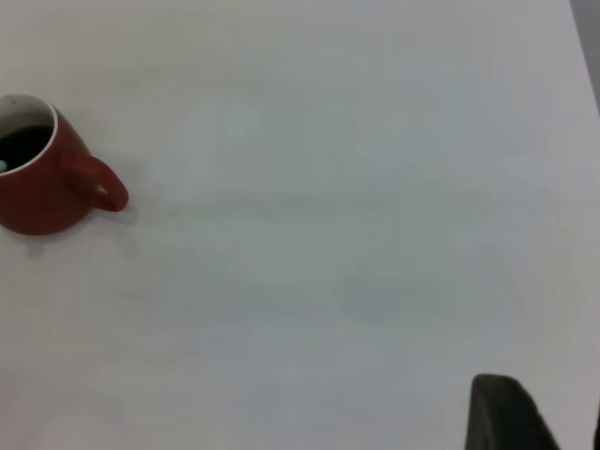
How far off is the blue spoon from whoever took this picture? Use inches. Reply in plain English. I can't spot any blue spoon.
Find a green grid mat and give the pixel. I'd need a view that shows the green grid mat, and this one doesn't.
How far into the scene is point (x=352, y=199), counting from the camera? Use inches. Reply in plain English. Roughly 22.2 in from the viewpoint.
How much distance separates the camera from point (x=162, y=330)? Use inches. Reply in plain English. Roughly 19.8 in.
